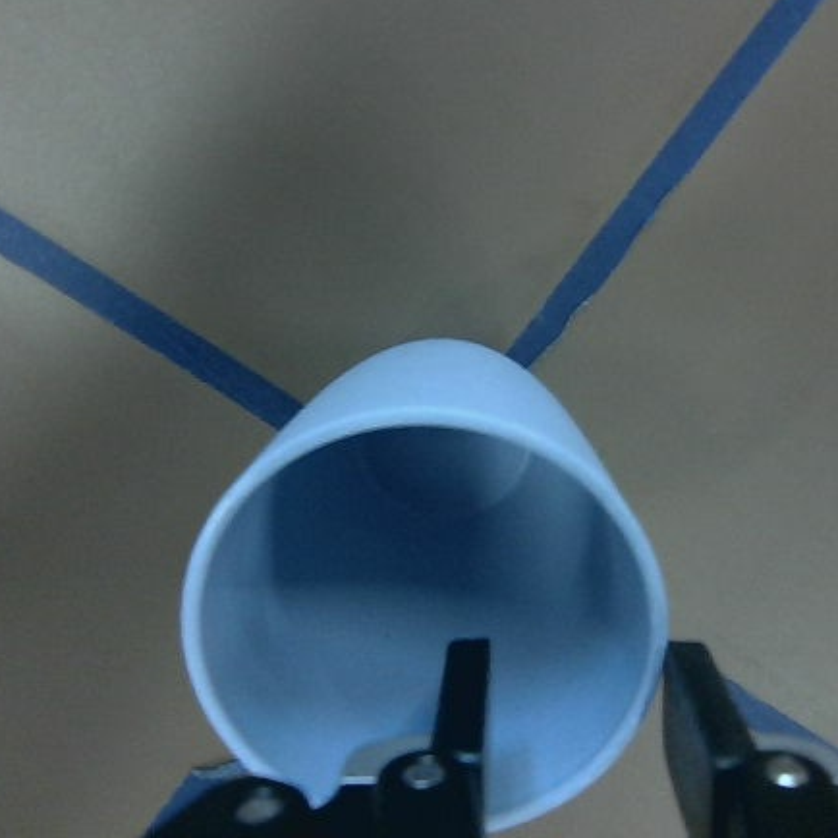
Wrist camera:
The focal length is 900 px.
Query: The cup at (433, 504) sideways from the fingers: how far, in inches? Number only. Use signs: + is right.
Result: -1.3
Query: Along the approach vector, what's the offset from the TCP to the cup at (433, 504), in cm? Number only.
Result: 9.1
